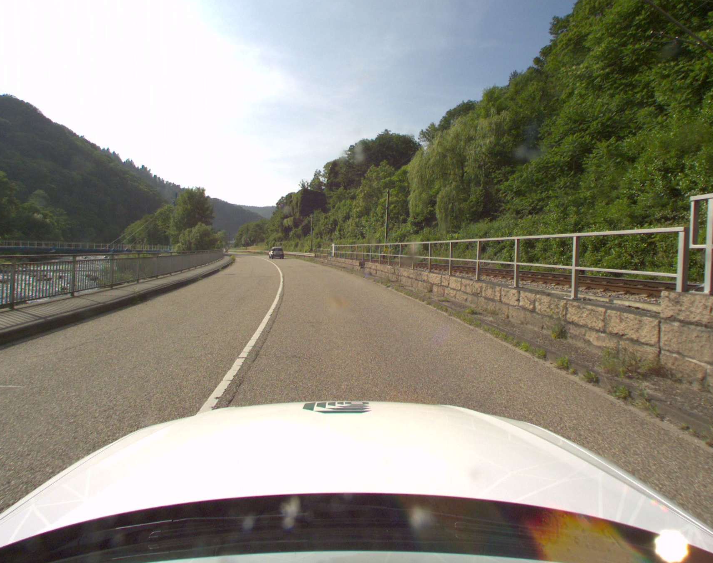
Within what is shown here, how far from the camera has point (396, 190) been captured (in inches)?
2115

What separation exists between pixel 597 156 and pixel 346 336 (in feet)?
73.7

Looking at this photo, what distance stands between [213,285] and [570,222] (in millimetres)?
15984

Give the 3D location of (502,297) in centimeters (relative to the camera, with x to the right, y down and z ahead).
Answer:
(300, 30, 863)

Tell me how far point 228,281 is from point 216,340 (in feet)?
41.8

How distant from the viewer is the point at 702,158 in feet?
52.0

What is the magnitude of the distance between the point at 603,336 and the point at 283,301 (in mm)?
8264

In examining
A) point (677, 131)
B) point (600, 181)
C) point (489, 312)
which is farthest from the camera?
point (600, 181)

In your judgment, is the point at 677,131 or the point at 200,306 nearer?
the point at 200,306

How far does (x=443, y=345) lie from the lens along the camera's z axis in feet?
21.5

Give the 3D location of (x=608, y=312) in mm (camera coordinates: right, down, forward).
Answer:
(3276, 379, 5568)

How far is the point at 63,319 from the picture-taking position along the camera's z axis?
8284mm

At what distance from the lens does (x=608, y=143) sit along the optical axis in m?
22.3

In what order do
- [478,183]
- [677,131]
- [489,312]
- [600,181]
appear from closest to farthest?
[489,312] < [677,131] < [600,181] < [478,183]

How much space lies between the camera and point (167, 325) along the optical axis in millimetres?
8302

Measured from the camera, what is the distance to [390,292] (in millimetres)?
14184

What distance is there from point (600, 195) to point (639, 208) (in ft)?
9.73

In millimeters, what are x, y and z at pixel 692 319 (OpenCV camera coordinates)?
(3395, 361, 4385)

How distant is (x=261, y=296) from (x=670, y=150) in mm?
18747

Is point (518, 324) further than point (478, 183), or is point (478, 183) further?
point (478, 183)

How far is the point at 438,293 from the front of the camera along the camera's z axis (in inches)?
485

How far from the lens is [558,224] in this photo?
1877cm

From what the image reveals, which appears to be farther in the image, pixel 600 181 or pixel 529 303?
pixel 600 181
